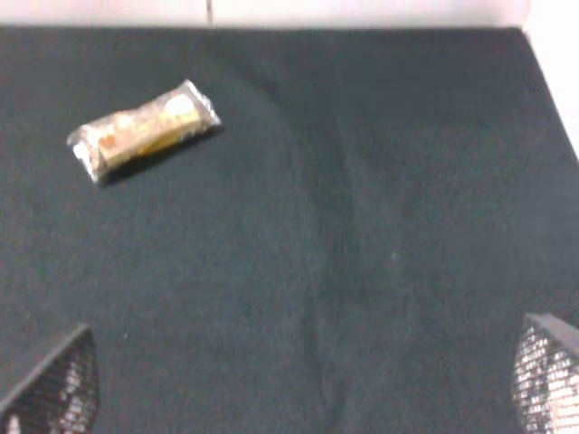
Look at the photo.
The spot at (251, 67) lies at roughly 578 mm from the camera.
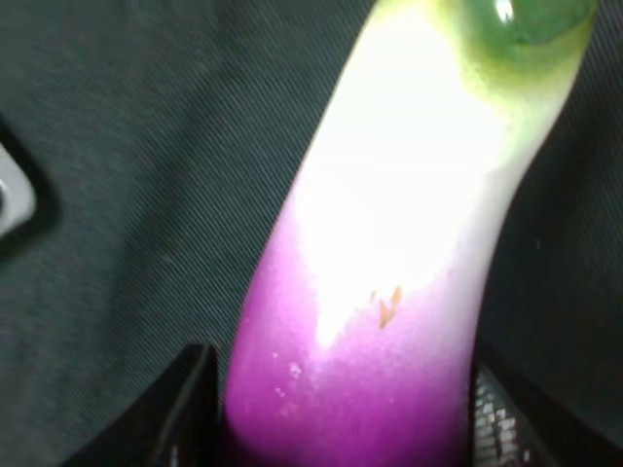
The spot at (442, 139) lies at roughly 84 mm from the camera.
